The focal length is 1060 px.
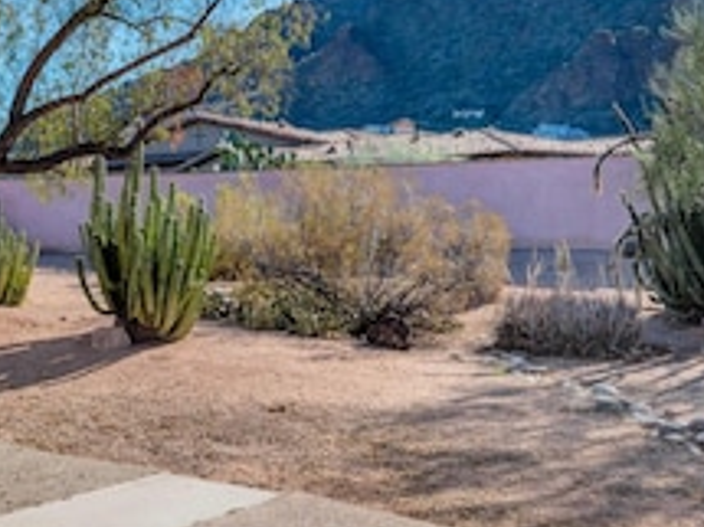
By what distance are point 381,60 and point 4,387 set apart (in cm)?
6137

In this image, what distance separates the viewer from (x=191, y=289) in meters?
11.5

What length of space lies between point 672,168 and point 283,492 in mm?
9578

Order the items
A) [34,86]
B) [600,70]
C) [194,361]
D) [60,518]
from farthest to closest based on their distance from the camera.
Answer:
[600,70], [194,361], [34,86], [60,518]

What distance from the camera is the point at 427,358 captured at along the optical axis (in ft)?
37.8

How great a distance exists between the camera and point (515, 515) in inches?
230

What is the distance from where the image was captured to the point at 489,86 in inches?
2540

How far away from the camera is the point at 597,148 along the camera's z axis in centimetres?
2717

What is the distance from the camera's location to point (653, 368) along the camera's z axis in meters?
11.1

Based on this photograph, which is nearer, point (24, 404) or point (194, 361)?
point (24, 404)

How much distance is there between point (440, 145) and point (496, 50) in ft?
124

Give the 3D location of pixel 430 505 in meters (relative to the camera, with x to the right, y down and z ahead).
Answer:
(0.42, 1.35, 6.00)

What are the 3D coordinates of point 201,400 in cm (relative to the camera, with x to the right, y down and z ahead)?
(-130, 117, 895)

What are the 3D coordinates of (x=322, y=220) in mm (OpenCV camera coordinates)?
(-477, -619, 15680)

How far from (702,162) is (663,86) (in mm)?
3171

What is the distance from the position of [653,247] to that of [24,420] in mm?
8491

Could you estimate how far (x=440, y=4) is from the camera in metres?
72.1

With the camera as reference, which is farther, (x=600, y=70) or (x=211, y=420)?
(x=600, y=70)

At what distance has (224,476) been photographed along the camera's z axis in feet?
21.5

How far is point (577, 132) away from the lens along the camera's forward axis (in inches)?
2047

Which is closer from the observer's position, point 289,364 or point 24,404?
point 24,404

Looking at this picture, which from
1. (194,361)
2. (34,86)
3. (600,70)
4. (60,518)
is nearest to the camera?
(60,518)

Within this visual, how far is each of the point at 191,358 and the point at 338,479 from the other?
4570mm
